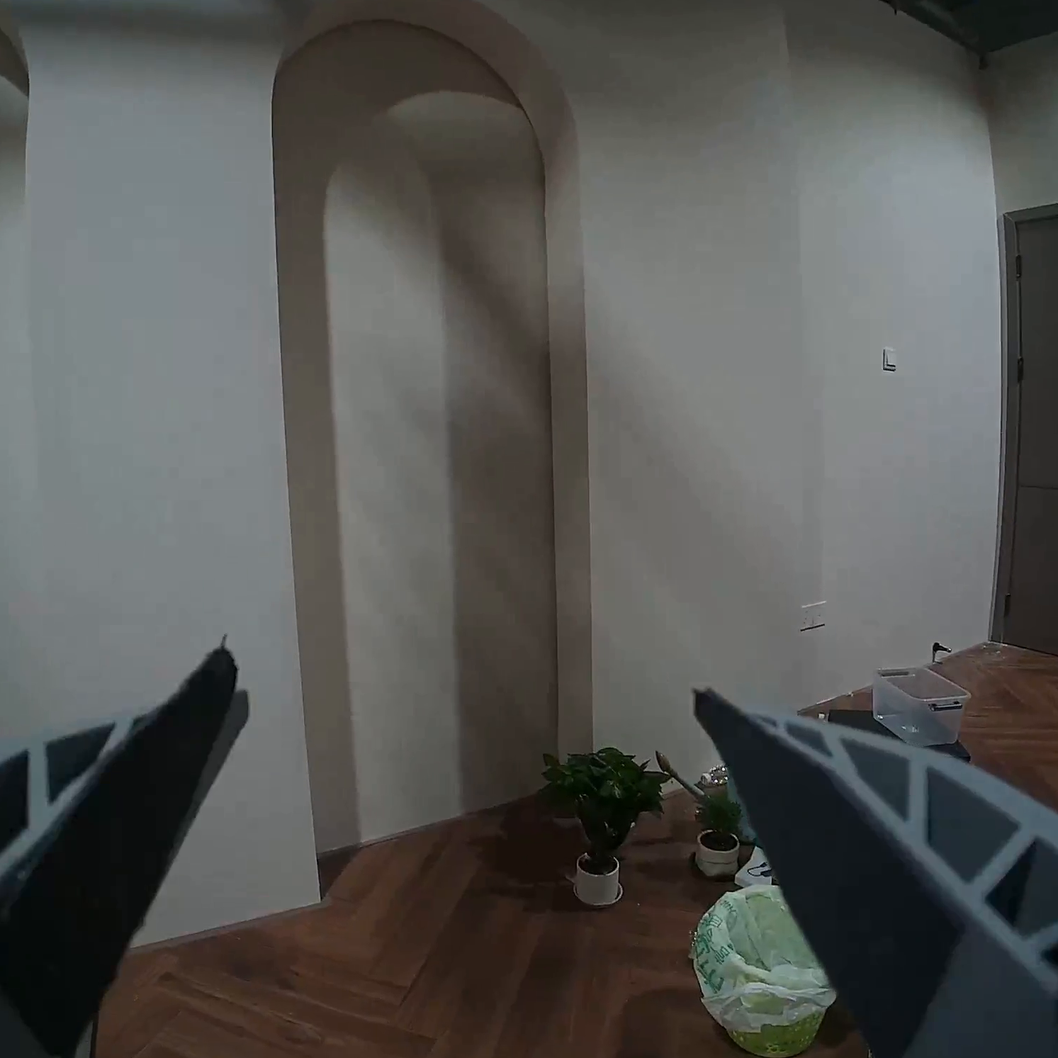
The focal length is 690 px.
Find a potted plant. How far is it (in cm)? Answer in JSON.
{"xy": [607, 787], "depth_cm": 161.1}
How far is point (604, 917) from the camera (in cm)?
150.2
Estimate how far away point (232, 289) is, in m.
1.405
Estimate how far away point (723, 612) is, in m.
2.079
